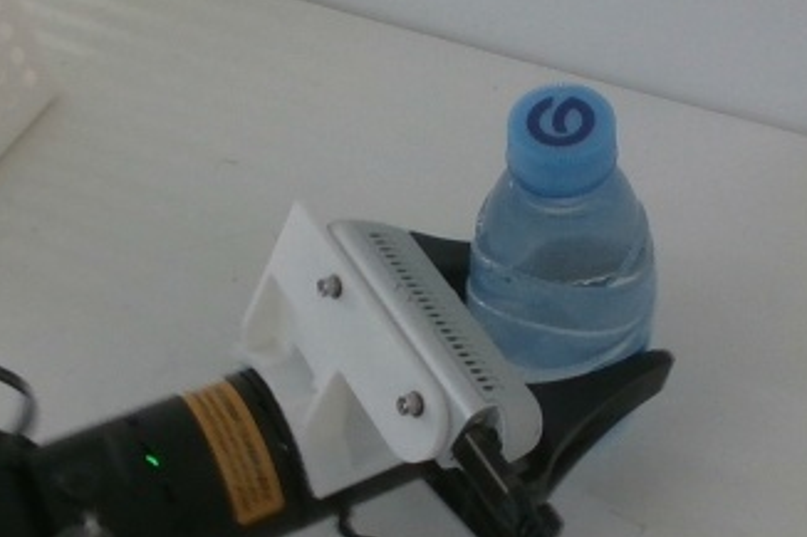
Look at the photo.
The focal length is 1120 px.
**Planning a pinch grasp on the bottle at (563, 263): how wide is it?
A. 13 mm
B. 6 mm
C. 26 mm
D. 55 mm**
D.

**distance from camera to the bottle at (563, 263)?
A. 95 mm
B. 343 mm
C. 649 mm
D. 181 mm**
B.

